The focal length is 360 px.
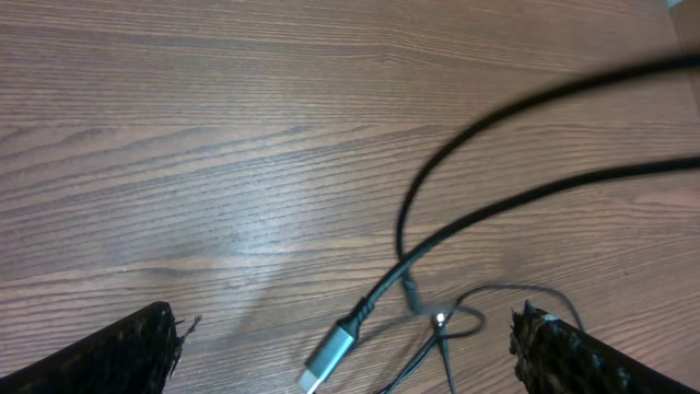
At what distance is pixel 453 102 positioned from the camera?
0.453 metres

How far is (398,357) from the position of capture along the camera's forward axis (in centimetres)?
36.7

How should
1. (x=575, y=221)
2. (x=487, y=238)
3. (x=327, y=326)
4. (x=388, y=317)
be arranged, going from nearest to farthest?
(x=327, y=326)
(x=388, y=317)
(x=487, y=238)
(x=575, y=221)

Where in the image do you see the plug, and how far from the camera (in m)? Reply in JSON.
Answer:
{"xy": [329, 359], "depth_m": 0.338}

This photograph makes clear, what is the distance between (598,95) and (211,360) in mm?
655

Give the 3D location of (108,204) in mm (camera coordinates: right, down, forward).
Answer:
(-205, 6, 298)

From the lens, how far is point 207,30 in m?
0.354

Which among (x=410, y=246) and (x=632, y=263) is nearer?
(x=410, y=246)

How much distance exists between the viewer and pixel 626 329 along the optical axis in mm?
494

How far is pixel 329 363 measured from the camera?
13.28 inches

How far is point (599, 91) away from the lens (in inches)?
22.40

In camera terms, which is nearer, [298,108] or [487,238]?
[298,108]

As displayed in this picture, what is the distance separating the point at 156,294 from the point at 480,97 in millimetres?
435

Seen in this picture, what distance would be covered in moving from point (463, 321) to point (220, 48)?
0.391 metres

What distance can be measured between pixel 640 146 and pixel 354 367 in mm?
586

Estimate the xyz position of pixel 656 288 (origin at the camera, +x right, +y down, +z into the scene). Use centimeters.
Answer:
(46.3, 13.8, 53.3)

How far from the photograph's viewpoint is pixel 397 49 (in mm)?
436

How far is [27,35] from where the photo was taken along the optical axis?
29.8cm
